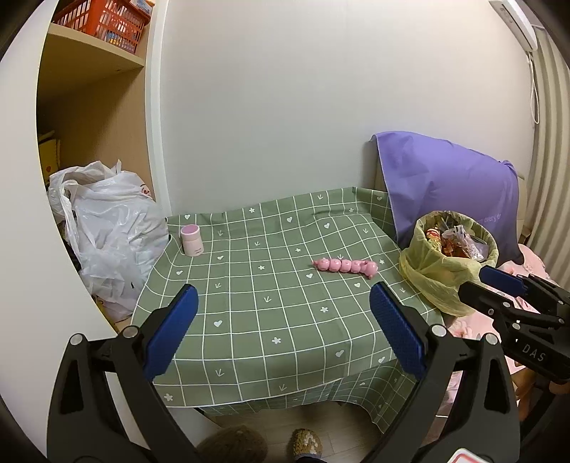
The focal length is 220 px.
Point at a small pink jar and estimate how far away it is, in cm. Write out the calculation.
Location: (191, 240)
Edges: (188, 224), (195, 256)
Size in the image = √((195 - 188)² + (256 - 224)²) = 33 px
Physical size ≈ 8.1 cm
Distance = focal length · physical size / size in the image = 220 · 8.1 / 33 = 54.0 cm
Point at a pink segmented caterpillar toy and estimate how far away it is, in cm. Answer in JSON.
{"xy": [345, 266], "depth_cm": 46.5}
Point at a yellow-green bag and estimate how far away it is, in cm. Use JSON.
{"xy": [442, 278], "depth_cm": 34.7}
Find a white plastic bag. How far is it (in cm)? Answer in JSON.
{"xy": [107, 228], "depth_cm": 29.4}
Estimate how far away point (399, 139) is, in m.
0.541
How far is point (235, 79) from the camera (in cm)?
43.8
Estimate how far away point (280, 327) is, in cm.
34.7
